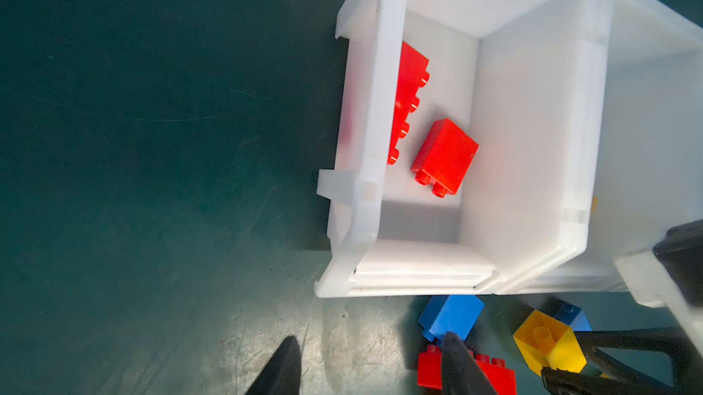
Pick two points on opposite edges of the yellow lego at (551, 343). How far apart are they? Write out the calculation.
Actual span ≈ 4.3 cm
Opposite edges: (524, 358), (573, 332)
Span in the image = sqrt((573 - 524)^2 + (358 - 332)^2) = 55 px
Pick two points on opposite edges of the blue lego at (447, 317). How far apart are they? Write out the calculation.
Actual span ≈ 4.3 cm
Opposite edges: (418, 318), (478, 317)
Span in the image = sqrt((478 - 418)^2 + (318 - 317)^2) = 60 px
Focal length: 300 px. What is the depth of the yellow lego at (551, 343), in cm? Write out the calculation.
Distance = focal length * actual span / span in the image = 300 * 4.3 / 55 = 23.5 cm
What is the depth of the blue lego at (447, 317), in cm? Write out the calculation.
Distance = focal length * actual span / span in the image = 300 * 4.3 / 60 = 21.5 cm
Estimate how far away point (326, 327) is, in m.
0.189
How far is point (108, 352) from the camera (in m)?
0.148
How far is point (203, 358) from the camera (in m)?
0.163
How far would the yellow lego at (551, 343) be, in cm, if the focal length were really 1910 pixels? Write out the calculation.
Distance = focal length * actual span / span in the image = 1910 * 4.3 / 55 = 149.3 cm
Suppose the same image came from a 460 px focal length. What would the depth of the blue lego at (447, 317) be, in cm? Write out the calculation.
Distance = focal length * actual span / span in the image = 460 * 4.3 / 60 = 33.0 cm
